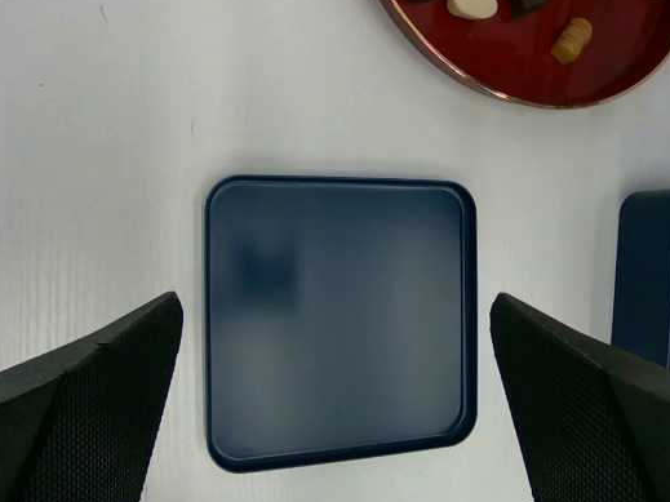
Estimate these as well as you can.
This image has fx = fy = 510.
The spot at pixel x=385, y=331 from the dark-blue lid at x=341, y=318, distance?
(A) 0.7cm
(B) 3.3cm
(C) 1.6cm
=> (B) 3.3cm
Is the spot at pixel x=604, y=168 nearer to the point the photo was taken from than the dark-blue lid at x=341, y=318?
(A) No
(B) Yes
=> (A) No
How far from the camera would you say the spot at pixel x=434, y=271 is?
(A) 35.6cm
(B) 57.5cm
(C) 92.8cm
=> (A) 35.6cm
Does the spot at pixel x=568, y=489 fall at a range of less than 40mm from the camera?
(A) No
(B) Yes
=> (A) No
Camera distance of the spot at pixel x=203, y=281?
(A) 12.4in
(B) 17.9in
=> (A) 12.4in
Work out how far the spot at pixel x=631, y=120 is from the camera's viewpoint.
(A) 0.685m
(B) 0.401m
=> (B) 0.401m
